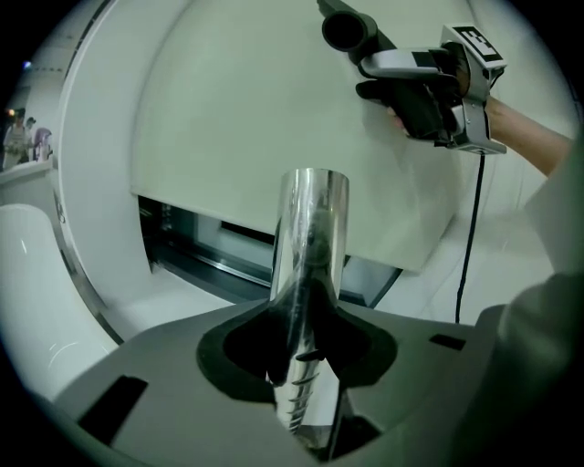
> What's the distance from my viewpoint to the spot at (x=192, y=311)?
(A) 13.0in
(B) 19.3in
A
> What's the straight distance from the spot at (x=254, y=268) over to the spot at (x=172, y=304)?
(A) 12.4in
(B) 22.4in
A
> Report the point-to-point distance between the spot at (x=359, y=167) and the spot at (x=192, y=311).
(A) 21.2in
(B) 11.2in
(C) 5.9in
A
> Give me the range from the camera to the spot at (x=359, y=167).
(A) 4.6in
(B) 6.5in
B
